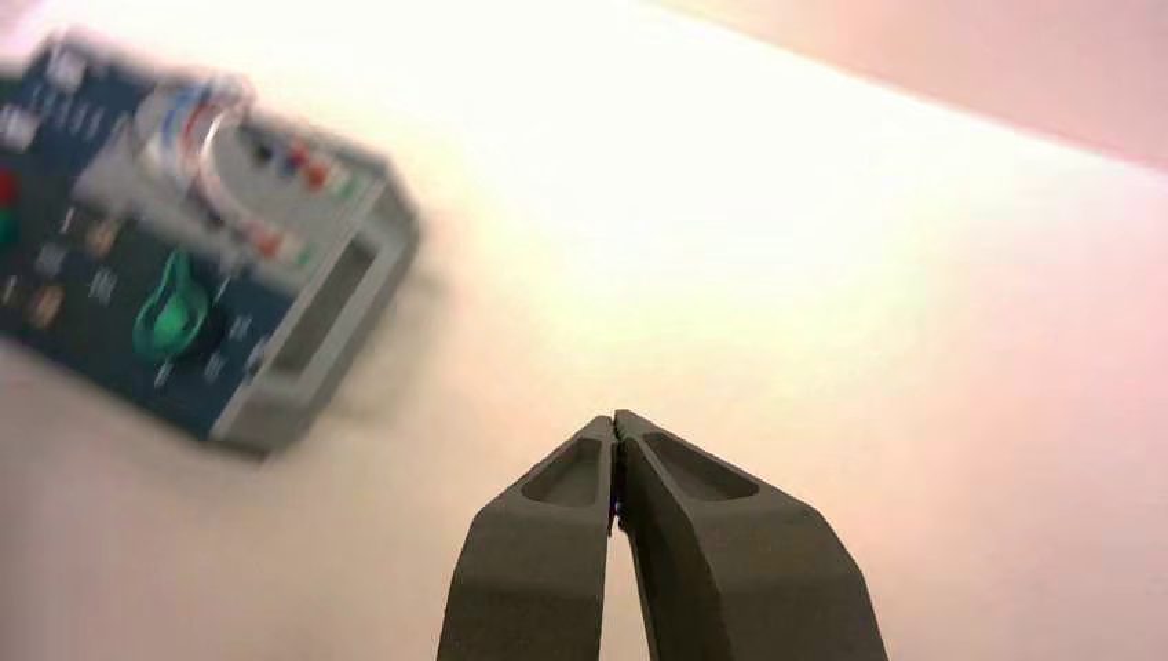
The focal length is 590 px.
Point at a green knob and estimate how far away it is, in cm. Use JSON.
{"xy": [172, 317], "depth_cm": 36.4}
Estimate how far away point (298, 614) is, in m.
0.391
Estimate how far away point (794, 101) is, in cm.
51.6
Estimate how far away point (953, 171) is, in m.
0.485
